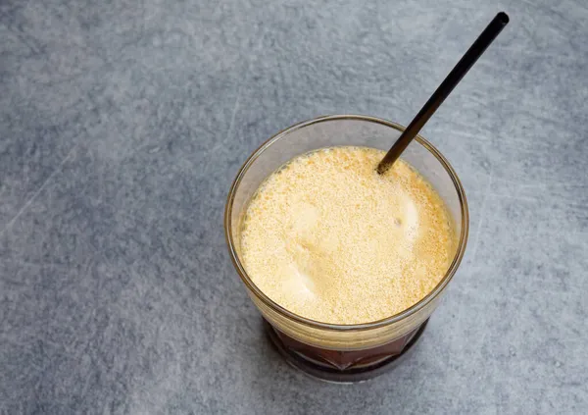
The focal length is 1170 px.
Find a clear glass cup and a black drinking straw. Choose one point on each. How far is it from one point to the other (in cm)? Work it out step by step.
Clear glass cup: pixel (342, 338), depth ~ 40.7 cm
Black drinking straw: pixel (444, 90), depth ~ 40.0 cm
Offset in the image plane ~ 9.2 cm
Depth offset = 40.7 - 40.0 = 0.7 cm
Distance = sqrt(offset in the image plane**2 + depth offset**2) = sqrt(9.2**2 + 0.7**2) = 9.2 cm
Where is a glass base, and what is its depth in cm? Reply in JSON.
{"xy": [344, 360], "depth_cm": 44.7}
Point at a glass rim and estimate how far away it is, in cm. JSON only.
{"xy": [346, 326], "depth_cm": 39.4}
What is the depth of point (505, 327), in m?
0.473
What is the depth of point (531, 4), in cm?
53.8
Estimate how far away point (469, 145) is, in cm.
50.8
